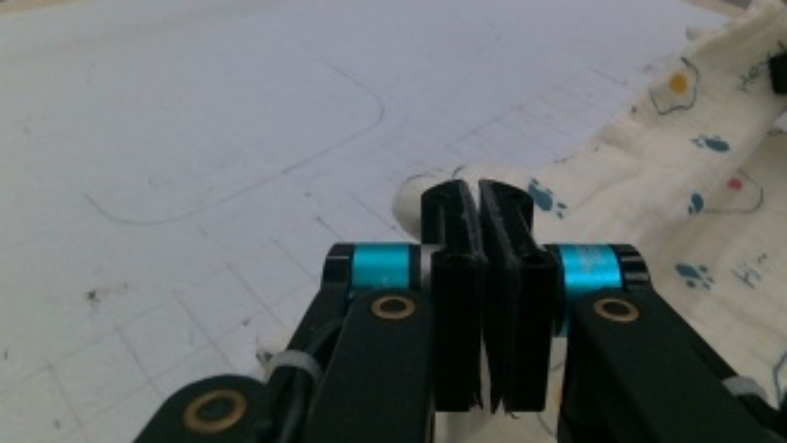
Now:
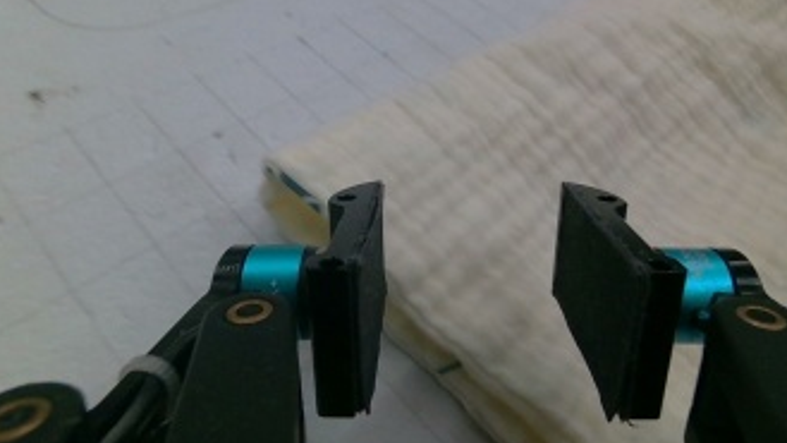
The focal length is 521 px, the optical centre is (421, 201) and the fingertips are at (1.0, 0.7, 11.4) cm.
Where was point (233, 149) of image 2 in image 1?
[259, 336]
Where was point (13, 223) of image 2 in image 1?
[69, 427]
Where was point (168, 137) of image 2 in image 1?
[202, 328]
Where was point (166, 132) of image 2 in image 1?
[200, 324]
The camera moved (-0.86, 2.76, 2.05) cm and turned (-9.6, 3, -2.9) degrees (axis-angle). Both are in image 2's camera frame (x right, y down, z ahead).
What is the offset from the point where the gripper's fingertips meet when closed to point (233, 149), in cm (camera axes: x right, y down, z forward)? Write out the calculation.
In image 1: (259, 336)
Lens distortion: small
Without the rotation = (259, 336) rotated by (9.6, -3, 2.9) degrees = (229, 239)
Shift in y = 239 - 149 = 90 px
Pixels from centre = 239 - 201 = 38 px
Depth = (focal length * move down - pixels from centre * move ahead) / shift = (521 * 2.76 - 38 * 2.05) / 90 = (1437.96 - 77.9) / 90 = 1360.06 / 90 = 15.1 cm
Right of the camera = (x - centre x) * depth / focal length = (233 - 421) * 15.1 / 521 = -5.4 cm
Down from the camera = (y - centre y) * depth / focal length = (149 - 201) * 15.1 / 521 = -1.5 cm
From the fingertips = (right, down, depth) - fingertips = (-5.4, -1.5, 15.1) - (1.0, 0.7, 11.4) = (-6.4, -2.2, 3.7) cm
Would closing now pinch that exact spot? no
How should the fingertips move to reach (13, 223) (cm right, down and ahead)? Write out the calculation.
In image 1: (69, 427)
Lens distortion: small
Without the rotation = (69, 427) rotated by (9.6, -3, 2.9) degrees = (40, 318)
Shift in y = 318 - 223 = 95 px
Pixels from centre = 318 - 201 = 117 px
Depth = (focal length * move down - pixels from centre * move ahead) / shift = (521 * 2.76 - 117 * 2.05) / 95 = (1437.96 - 239.85) / 95 = 1198.11 / 95 = 12.6 cm
Right of the camera = (x - centre x) * depth / focal length = (13 - 421) * 12.6 / 521 = -9.9 cm
Down from the camera = (y - centre y) * depth / focal length = (223 - 201) * 12.6 / 521 = 0.5 cm
From the fingertips = (right, down, depth) - fingertips = (-9.9, 0.5, 12.6) - (1.0, 0.7, 11.4) = (-10.9, -0.2, 1.2) cm
Would closing now pinch that exact spot? no
